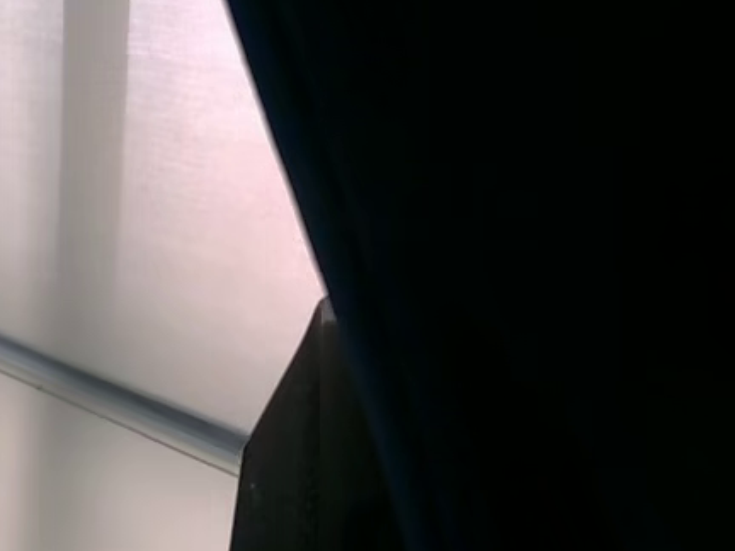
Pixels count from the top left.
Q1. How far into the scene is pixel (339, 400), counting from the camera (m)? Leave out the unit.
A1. 0.071

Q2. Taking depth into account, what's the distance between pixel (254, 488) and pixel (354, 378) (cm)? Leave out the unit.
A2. 1.5

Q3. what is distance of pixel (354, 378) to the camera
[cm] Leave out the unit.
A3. 7.2

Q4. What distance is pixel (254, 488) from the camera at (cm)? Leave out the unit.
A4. 6.9

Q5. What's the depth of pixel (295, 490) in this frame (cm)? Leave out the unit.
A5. 6.8

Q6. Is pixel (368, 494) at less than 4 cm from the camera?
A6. no

